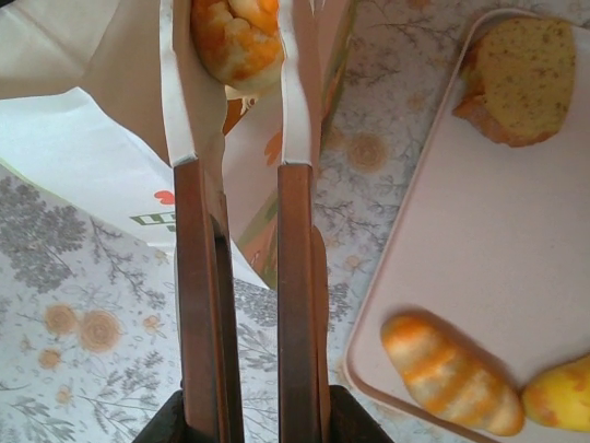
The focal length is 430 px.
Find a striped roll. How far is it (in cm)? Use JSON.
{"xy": [449, 373], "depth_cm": 33.4}
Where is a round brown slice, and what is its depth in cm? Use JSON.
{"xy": [522, 77], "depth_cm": 36.8}
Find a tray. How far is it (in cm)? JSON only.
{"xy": [444, 219], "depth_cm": 38.4}
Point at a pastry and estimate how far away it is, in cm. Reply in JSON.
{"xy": [237, 33], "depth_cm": 10.7}
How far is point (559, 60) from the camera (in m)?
0.366
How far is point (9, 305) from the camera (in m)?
0.416
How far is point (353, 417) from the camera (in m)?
0.073
